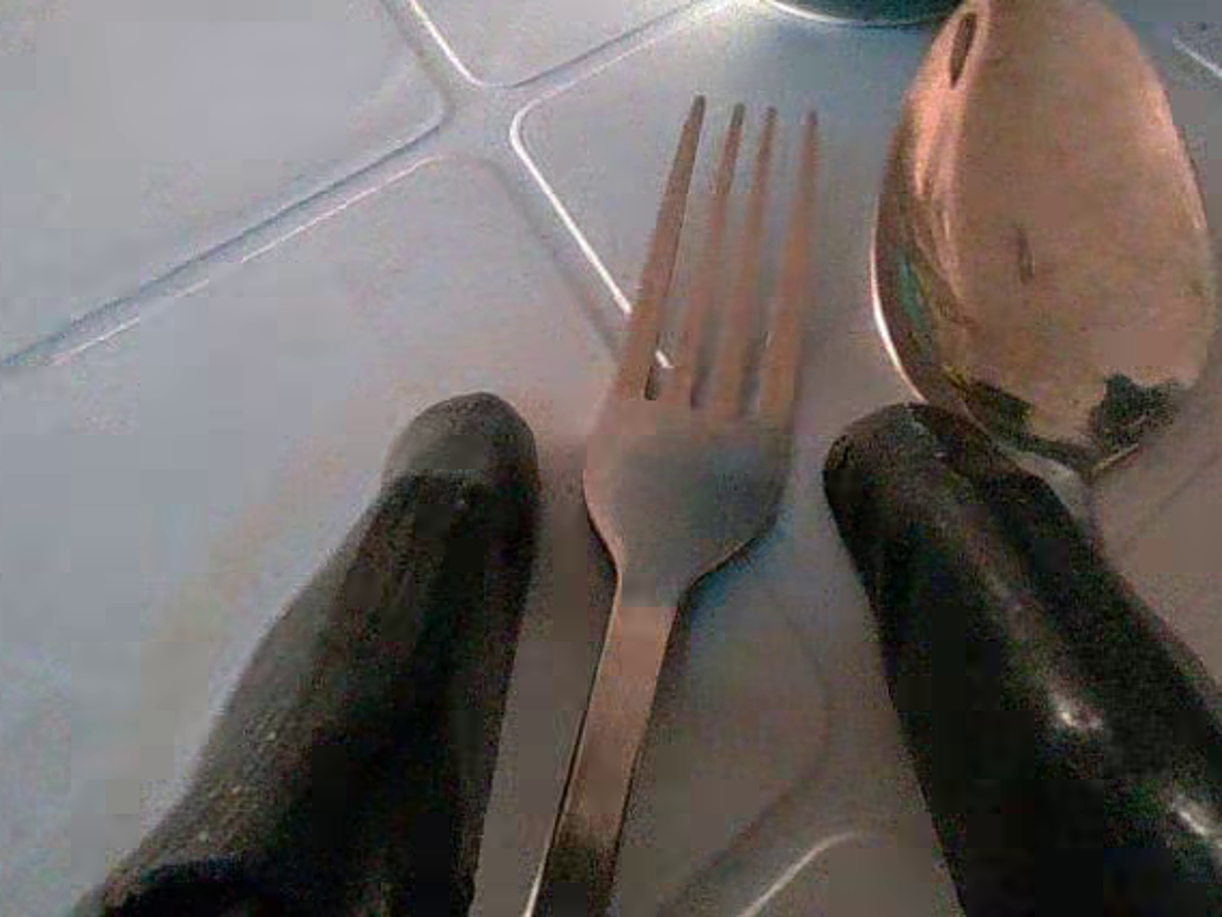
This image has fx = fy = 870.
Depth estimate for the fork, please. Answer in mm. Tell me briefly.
Estimated at 103 mm.
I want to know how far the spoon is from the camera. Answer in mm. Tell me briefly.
104 mm from the camera.
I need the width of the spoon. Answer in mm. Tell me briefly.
Somewhere near 45 mm.
